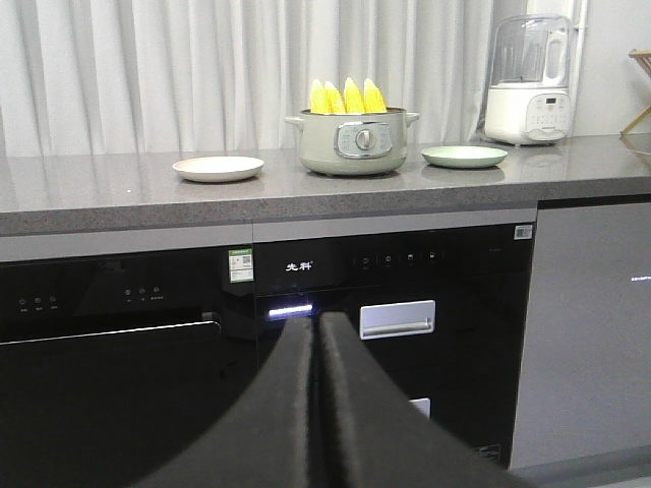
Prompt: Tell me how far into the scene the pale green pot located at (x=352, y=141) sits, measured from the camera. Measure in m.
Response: 1.018 m

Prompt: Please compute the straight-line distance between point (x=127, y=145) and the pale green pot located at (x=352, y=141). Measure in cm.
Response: 75.3 cm

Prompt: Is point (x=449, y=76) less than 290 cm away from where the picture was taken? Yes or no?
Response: Yes

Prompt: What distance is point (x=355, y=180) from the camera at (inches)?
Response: 41.2 in

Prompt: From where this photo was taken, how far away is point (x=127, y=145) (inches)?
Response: 57.2 in

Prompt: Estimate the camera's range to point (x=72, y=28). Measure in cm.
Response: 141.9 cm

